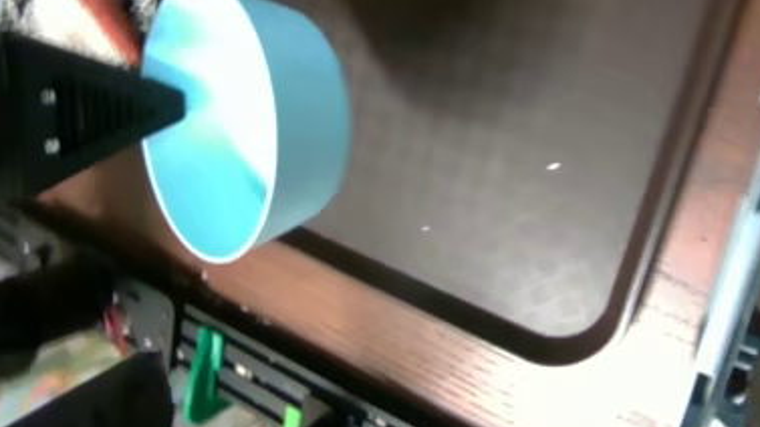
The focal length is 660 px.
* **the light-blue bowl located at (244, 166) horizontal offset from tool tip:** 101mm to the left.
* **TCP to the light-blue bowl located at (244, 166) along tool axis:** 227mm.
